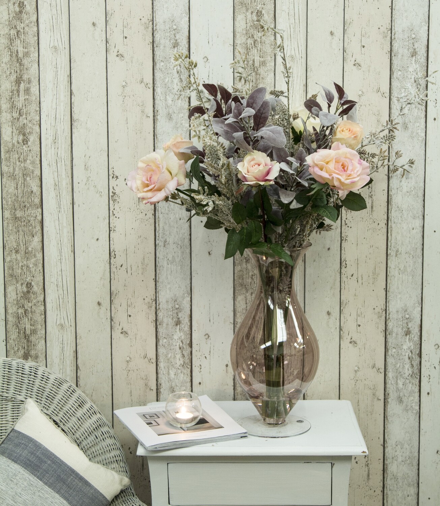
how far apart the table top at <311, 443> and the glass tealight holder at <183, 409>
They're about 0.26 m apart.
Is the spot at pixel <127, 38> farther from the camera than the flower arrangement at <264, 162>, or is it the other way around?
The spot at pixel <127, 38>, by depth.
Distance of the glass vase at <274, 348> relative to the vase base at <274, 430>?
Approximately 0.17 m.
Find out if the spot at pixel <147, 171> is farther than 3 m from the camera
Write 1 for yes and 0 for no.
0
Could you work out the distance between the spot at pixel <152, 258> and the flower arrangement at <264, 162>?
That's roughly 0.47 m.
